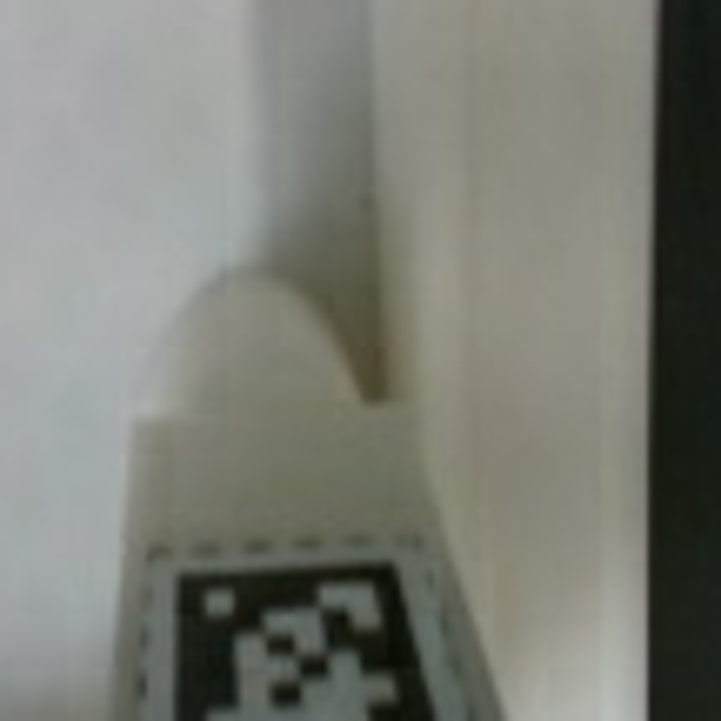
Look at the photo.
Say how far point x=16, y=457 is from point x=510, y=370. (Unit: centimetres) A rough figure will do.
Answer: 7 centimetres
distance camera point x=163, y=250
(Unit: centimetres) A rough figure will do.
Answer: 14 centimetres
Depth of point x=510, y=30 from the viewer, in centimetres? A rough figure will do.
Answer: 12 centimetres
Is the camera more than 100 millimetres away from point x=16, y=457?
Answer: Yes
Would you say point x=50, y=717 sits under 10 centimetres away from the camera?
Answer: No
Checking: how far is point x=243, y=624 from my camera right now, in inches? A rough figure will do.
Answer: 3 inches
